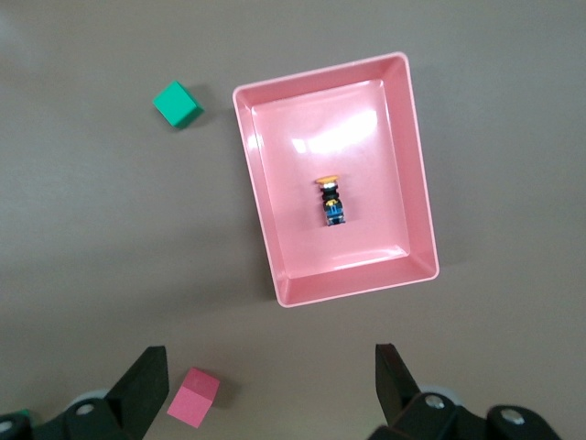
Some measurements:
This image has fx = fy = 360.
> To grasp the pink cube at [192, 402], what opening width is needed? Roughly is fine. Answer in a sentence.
The pink cube at [192, 402] measures 59 mm across.
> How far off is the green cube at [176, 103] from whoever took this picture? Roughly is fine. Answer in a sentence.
In camera coordinates, the green cube at [176, 103] has a depth of 522 mm.
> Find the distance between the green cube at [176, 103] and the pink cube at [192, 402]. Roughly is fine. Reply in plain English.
Straight-line distance, the green cube at [176, 103] to the pink cube at [192, 402]: 487 mm.
